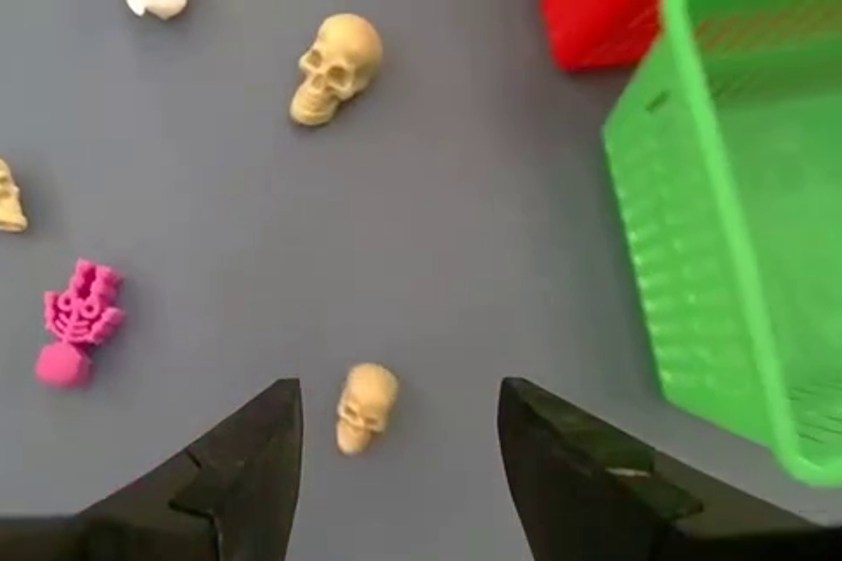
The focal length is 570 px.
What three-part shift, in the hand's frame, reaches the small cream skull located at (342, 61)?
=> Left: 1.3 cm, up: 6.6 cm, forward: 7.8 cm.
How deep is the green basket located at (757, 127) relative to the fingertips, in the gripper's pointing direction?
=> Roughly 9.7 cm.
What lateral and vertical jog brings the TCP onto the line toward the green basket?
=> Right: 12.3 cm, up: 4.8 cm.
